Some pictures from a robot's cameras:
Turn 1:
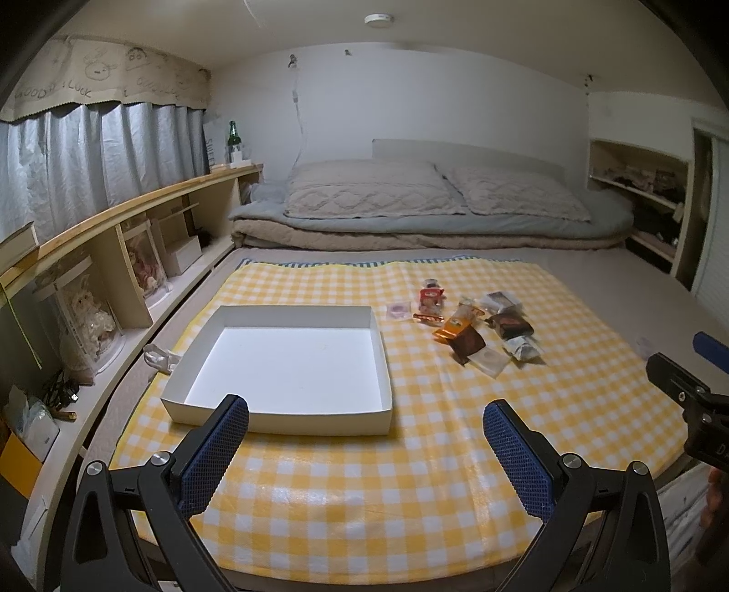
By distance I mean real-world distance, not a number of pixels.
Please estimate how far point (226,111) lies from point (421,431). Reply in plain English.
About 155.1 centimetres apart.
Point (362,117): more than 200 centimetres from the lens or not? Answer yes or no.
No.
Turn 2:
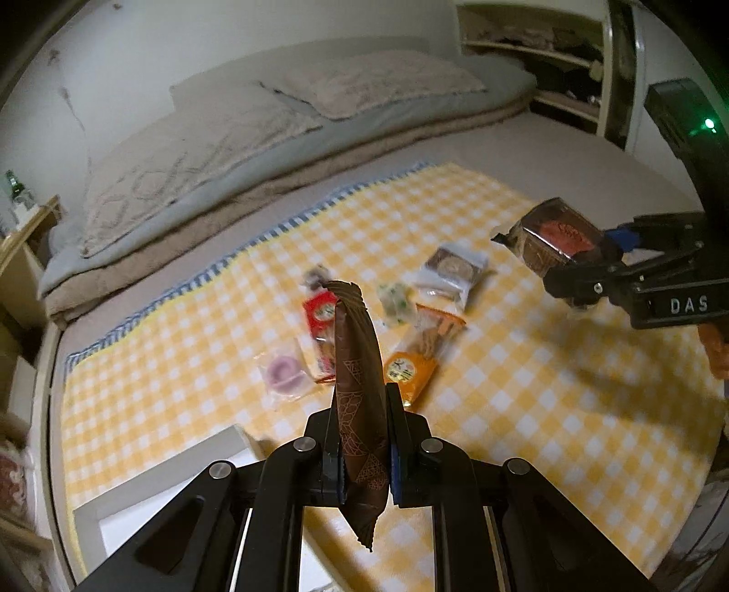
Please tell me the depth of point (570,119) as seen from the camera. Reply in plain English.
It's 75.3 centimetres away.
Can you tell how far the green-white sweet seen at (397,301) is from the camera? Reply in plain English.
Close to 28.0 centimetres.
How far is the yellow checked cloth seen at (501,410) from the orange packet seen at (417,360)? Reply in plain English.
My estimate is 8.4 centimetres.
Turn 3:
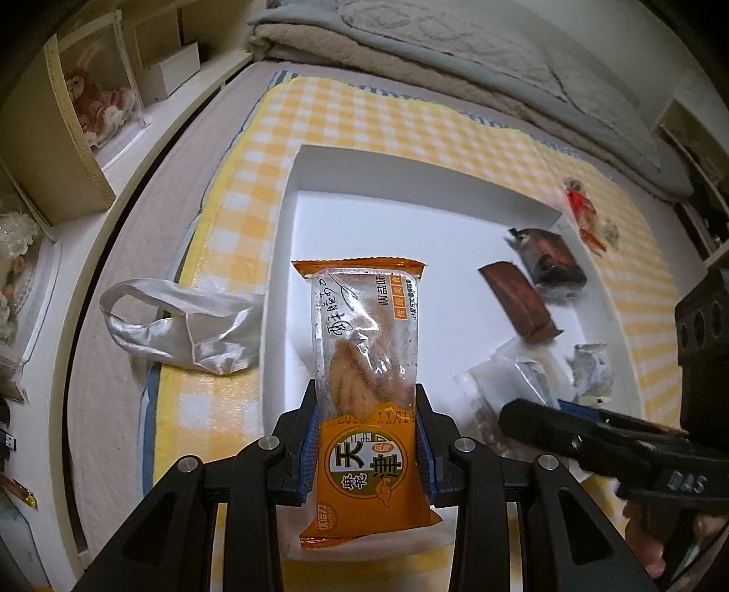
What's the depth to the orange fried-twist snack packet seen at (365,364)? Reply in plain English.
10.2 centimetres, roughly.
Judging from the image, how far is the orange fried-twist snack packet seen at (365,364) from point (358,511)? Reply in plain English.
It comes to 5.6 centimetres.
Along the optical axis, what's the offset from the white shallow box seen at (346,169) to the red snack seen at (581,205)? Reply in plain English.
Approximately 11.8 centimetres.
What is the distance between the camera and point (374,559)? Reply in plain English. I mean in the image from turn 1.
Its depth is about 20.1 centimetres.
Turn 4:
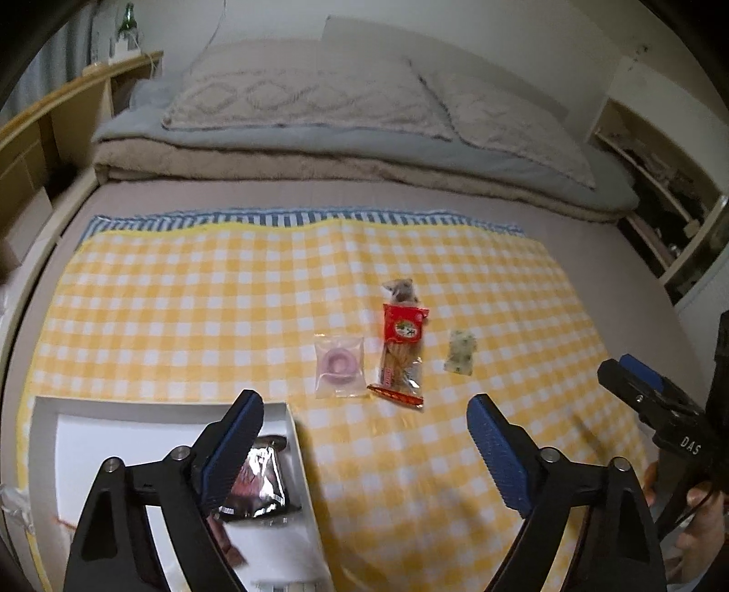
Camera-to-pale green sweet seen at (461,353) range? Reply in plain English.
Around 32.2 centimetres.
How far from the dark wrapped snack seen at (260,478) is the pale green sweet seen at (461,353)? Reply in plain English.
Roughly 25.4 centimetres in a straight line.
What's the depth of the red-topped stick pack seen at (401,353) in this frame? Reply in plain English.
It's roughly 28.9 centimetres from the lens.
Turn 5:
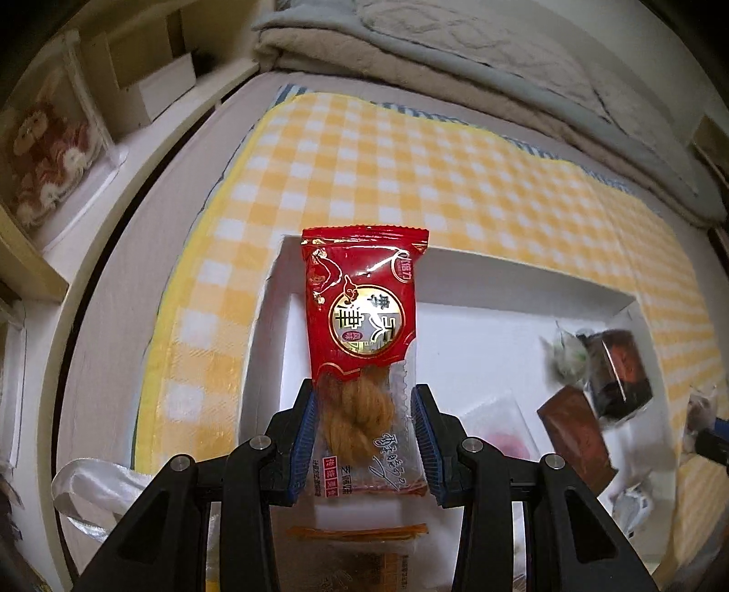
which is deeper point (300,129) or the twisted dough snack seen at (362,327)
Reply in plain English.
Point (300,129) is the farther one.
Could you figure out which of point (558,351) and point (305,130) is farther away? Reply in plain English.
Point (305,130) is deeper.
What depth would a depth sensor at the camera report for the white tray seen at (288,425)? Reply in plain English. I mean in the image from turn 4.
Maybe 22.8 centimetres.
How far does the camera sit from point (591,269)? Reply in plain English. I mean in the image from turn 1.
About 81.3 centimetres from the camera.
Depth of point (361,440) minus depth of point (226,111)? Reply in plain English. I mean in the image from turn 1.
Approximately -66.8 centimetres.
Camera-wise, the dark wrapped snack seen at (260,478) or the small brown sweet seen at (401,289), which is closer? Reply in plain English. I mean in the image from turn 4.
Going with the dark wrapped snack.
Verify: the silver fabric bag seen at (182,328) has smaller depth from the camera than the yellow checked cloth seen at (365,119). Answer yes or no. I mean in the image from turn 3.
Yes.
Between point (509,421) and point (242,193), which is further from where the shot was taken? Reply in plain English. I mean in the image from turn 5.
Point (242,193) is the more distant one.
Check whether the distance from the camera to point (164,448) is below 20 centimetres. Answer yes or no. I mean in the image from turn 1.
No.
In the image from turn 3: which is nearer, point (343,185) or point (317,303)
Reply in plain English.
Point (317,303) is closest.
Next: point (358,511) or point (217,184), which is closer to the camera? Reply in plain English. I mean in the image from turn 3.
That would be point (358,511).
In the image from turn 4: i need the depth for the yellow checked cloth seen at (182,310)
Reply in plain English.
It's roughly 27.0 centimetres from the lens.
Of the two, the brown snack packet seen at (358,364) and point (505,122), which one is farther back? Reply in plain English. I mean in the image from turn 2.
Point (505,122).
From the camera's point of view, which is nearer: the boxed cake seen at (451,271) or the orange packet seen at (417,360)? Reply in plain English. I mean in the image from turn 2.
The orange packet is nearer.
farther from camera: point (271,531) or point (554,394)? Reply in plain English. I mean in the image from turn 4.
Looks like point (554,394).
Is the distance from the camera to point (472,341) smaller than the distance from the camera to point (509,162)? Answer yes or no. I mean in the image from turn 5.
Yes.
